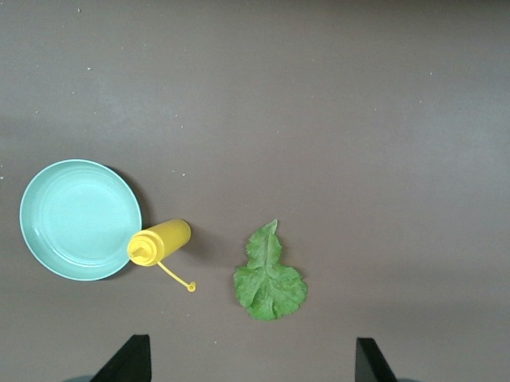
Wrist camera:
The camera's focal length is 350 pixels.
To wedge a folded napkin into the gap between the yellow squeeze bottle at (153, 243) and the lettuce leaf, which side of the lettuce leaf should it go against, from the camera's view: right or left?
a: left
b: right
Answer: a
Were the yellow squeeze bottle at (153, 243) and the lettuce leaf swapped, would the camera then see the yellow squeeze bottle at (153, 243) to the right or left of the lettuce leaf?
a: left
b: right
Answer: b
